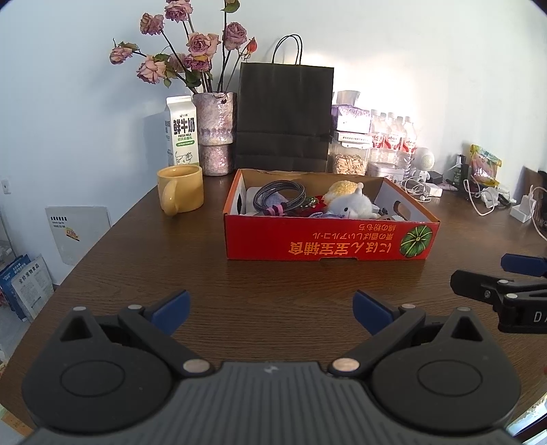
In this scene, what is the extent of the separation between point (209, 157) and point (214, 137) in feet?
0.219

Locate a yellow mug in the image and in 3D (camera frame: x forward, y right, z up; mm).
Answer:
[181,193], at (469, -174, 67)

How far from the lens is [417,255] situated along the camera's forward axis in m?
0.365

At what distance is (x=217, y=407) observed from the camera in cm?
4.3

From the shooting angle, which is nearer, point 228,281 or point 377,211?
point 228,281

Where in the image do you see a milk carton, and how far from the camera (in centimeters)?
(181, 137), 60.1 centimeters

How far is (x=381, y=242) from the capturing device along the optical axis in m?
0.347

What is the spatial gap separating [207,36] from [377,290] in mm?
614

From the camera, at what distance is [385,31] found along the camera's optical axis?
0.578 m

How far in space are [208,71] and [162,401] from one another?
2.203 feet

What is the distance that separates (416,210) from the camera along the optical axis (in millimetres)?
403

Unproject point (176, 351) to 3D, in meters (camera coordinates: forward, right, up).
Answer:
(0.064, -0.027, -0.035)

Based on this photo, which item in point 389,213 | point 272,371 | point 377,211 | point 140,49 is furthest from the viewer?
point 140,49

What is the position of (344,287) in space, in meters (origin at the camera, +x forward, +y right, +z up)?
(0.314, 0.093, -0.075)

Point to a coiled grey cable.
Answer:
(280, 195)

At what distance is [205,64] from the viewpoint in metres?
0.503

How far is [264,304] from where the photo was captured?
28.6 centimetres

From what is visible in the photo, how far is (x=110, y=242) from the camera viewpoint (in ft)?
1.255

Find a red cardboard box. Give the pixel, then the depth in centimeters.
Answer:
(328, 240), 34.2 centimeters

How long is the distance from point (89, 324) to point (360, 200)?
0.367m

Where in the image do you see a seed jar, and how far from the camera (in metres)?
[349, 161], 0.678 metres

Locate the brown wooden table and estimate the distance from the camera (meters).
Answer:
[274,284], 0.318 meters

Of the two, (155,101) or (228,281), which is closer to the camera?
(228,281)
